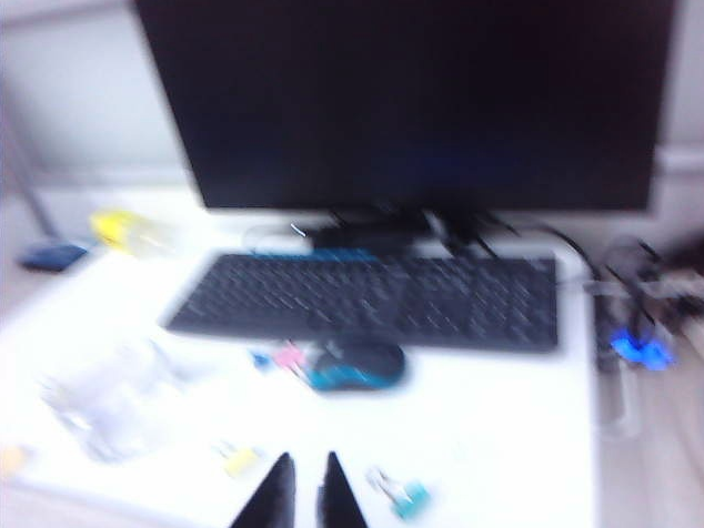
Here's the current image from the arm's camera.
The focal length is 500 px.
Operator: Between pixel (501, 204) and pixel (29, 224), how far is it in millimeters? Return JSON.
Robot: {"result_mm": 870}
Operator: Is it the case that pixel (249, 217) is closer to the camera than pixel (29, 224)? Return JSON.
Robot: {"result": true}
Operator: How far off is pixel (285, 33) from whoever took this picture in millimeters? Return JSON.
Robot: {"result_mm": 516}
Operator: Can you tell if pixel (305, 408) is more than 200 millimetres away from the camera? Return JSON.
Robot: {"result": true}
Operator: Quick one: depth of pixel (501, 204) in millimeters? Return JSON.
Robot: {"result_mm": 539}
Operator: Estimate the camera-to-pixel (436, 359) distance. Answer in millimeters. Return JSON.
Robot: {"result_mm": 494}
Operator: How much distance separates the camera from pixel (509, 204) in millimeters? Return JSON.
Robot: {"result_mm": 536}
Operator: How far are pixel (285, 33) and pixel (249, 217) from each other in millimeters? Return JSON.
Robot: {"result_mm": 341}
